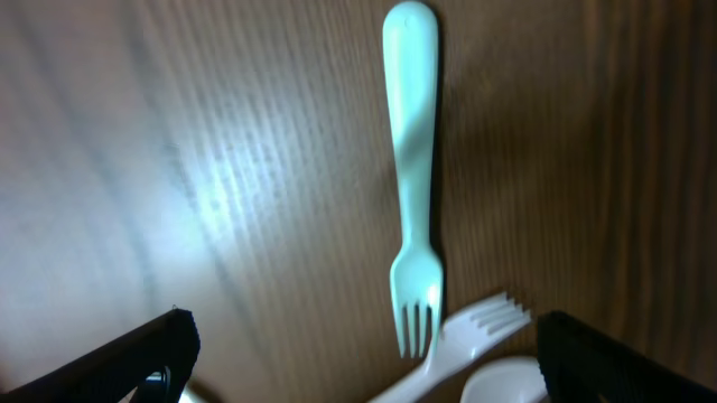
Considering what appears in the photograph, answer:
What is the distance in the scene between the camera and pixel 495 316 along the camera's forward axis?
0.610 ft

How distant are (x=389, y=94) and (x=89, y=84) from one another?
146 mm

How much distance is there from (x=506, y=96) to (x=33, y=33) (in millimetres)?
220

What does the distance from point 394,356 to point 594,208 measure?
12.6 cm

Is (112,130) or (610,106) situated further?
(112,130)

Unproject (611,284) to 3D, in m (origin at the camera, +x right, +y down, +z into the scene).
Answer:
(0.121, 0.040, 0.174)

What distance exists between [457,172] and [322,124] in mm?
66

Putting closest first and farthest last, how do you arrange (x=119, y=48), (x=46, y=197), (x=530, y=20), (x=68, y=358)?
(x=530, y=20) < (x=119, y=48) < (x=46, y=197) < (x=68, y=358)

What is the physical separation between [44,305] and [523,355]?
0.928 ft

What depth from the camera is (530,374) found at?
18.9cm

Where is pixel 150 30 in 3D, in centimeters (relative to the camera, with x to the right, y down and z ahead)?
(-9.6, -7.8, 16.3)

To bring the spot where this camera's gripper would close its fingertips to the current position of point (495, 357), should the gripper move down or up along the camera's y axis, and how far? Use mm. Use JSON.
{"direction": "down", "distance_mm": 50}

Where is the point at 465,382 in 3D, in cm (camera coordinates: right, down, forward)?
(5.8, 10.0, 20.1)

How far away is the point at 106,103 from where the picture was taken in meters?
0.18

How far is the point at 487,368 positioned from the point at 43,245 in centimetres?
25.9

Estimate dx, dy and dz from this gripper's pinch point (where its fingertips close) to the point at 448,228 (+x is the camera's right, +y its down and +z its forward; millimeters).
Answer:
(43, -21, 80)

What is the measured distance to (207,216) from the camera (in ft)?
0.62

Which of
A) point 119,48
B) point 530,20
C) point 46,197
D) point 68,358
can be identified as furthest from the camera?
point 68,358

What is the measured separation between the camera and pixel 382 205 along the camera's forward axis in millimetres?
176

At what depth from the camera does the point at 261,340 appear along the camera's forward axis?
0.688 ft

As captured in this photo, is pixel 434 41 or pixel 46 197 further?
pixel 46 197

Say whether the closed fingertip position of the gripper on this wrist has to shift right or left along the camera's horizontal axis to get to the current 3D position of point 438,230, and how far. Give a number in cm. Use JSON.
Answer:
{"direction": "right", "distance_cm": 3.8}

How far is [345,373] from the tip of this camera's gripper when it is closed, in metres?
0.13

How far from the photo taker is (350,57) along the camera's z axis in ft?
0.52

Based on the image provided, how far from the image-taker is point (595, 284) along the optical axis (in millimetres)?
175

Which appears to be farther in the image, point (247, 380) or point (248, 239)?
point (247, 380)

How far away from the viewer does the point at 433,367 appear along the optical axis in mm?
201
